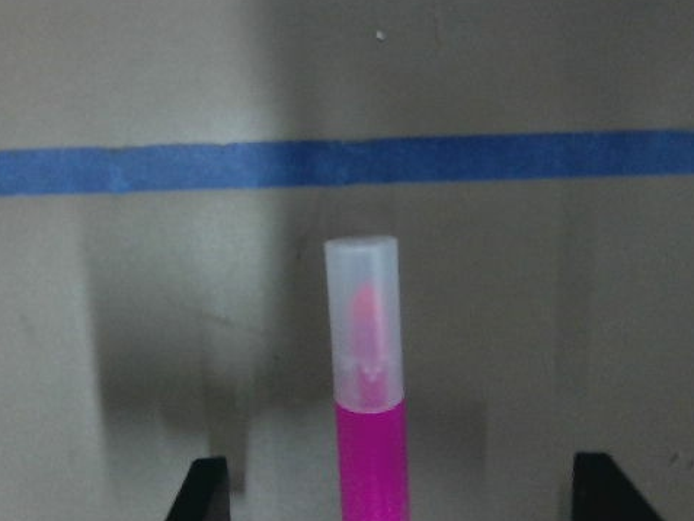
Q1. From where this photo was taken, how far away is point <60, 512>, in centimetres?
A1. It's roughly 16.0 centimetres from the lens.

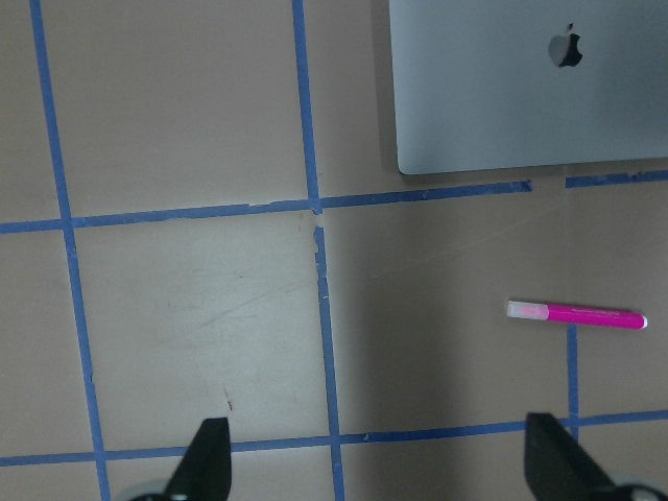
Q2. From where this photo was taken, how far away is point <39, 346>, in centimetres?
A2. It's roughly 48.2 centimetres from the lens.

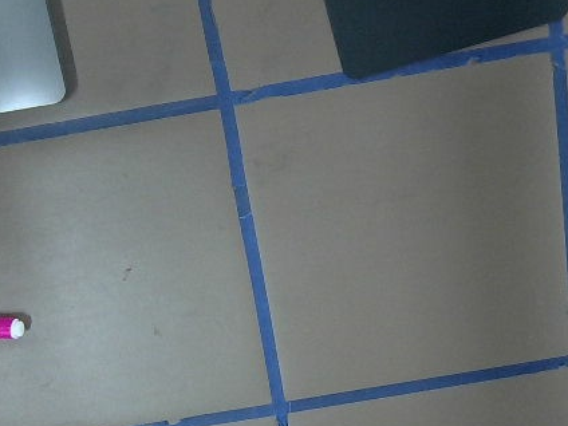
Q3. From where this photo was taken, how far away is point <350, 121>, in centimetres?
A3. It's roughly 45.1 centimetres from the lens.

